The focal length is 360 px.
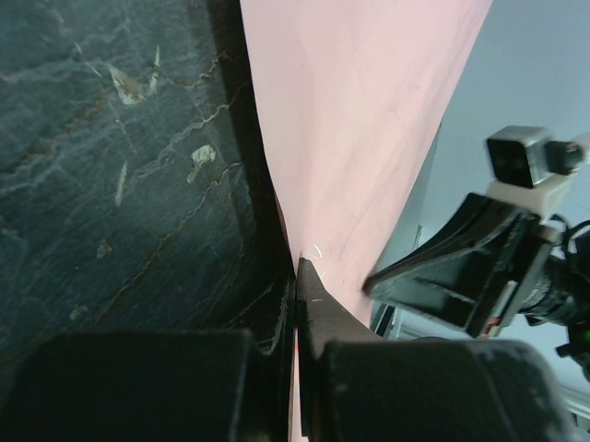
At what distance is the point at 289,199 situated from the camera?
128 millimetres

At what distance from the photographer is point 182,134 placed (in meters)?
0.080

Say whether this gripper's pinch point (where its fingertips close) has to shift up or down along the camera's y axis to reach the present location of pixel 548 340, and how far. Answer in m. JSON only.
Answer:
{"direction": "down", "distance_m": 0.206}

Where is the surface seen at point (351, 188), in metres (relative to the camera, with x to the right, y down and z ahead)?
(0.027, -0.018, 0.189)

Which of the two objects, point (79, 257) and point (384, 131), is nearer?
point (79, 257)

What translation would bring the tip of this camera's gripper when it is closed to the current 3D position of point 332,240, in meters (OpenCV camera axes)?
(0.018, -0.010, 0.031)

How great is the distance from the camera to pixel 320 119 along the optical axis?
136mm

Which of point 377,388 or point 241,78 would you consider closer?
point 377,388

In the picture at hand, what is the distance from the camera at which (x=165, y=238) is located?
84mm

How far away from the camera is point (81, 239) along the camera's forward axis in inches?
2.54

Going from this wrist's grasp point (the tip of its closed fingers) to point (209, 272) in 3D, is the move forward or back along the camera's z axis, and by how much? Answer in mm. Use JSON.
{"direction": "back", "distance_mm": 46}

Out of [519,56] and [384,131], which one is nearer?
[384,131]

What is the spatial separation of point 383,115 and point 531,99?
41.9cm

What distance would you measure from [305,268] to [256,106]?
0.060m

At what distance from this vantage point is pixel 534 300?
0.905 ft

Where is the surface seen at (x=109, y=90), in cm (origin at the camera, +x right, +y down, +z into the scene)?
(-3.3, -2.3, 6.2)

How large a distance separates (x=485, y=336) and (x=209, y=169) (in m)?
0.248

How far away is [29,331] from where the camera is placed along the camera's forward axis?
0.060m

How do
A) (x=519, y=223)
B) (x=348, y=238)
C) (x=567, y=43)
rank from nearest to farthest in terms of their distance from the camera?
(x=348, y=238) < (x=519, y=223) < (x=567, y=43)

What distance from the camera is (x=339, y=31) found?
0.132 meters

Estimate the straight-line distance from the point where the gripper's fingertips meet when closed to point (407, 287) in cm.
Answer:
13.9

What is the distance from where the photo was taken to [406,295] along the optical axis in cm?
26.2

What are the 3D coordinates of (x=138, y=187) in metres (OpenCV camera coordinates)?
(-0.033, -0.007, 0.073)

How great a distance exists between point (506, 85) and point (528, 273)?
367 mm

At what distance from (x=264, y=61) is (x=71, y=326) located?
7.6 cm

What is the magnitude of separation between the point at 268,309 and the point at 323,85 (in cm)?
8.4

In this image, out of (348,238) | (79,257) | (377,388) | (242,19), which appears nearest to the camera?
(377,388)
